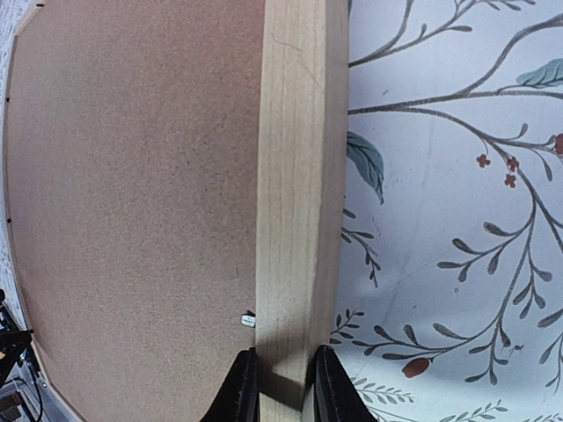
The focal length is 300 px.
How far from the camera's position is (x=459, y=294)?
0.083 meters

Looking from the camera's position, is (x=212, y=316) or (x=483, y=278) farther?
(x=212, y=316)

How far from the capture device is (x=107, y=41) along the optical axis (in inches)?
5.27

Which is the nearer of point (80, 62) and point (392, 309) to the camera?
point (392, 309)

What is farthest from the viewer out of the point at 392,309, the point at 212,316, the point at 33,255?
the point at 33,255

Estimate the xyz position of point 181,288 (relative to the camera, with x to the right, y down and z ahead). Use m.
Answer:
(-0.045, 0.035, 0.126)

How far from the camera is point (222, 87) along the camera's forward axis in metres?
0.107

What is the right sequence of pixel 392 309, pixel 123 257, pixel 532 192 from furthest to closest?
pixel 123 257
pixel 392 309
pixel 532 192

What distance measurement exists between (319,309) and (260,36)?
9.5 centimetres

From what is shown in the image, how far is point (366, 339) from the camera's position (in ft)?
0.324

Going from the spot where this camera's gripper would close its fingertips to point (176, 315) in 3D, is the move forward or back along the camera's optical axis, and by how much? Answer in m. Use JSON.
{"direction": "forward", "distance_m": 0.037}

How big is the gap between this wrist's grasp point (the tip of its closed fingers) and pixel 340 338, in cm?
2.3

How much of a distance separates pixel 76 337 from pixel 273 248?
21.5 cm

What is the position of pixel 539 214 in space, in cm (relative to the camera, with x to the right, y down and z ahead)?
(7.9, 0.2, 6.9)

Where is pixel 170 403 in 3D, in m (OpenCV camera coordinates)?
(-0.068, 0.118, 0.147)

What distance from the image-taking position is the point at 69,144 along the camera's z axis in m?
0.158

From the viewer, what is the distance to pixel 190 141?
0.115m

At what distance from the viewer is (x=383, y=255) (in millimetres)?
93

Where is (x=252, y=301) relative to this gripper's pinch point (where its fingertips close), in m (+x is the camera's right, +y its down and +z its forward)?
(-0.013, -0.017, 0.016)

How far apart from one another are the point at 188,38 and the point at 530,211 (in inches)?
5.68

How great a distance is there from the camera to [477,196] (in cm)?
7.7

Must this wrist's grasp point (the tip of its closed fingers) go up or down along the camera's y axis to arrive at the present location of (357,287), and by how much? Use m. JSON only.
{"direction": "up", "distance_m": 0.026}

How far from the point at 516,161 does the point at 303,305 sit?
0.251 feet

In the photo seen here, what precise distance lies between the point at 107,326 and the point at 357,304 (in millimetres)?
158

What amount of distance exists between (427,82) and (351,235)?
0.055 meters

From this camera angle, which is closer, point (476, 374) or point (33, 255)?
point (476, 374)

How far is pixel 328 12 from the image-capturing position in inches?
2.81
